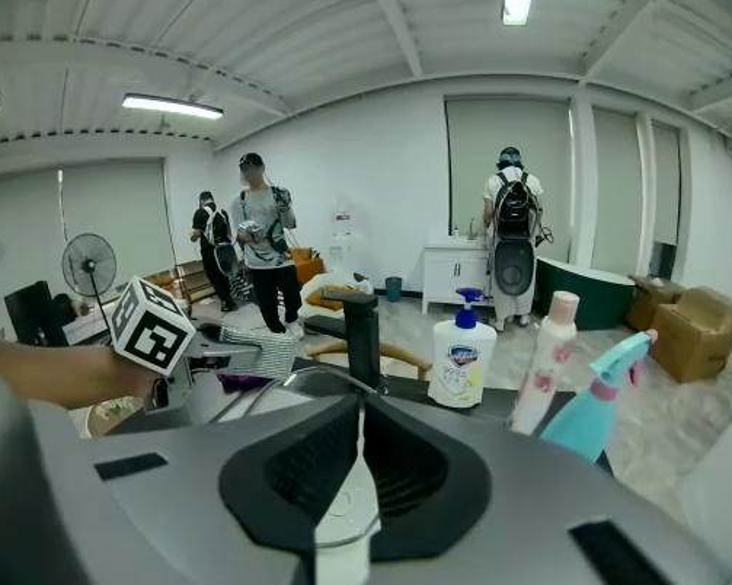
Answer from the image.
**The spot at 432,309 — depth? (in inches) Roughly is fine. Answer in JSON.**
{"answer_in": 98}

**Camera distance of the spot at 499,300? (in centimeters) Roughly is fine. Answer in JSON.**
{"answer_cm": 185}

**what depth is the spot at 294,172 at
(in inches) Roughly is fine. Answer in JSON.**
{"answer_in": 115}

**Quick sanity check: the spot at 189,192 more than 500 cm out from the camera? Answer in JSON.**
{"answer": false}

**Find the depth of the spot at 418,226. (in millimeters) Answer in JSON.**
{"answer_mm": 2590}

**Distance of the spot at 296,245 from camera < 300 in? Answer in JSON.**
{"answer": true}

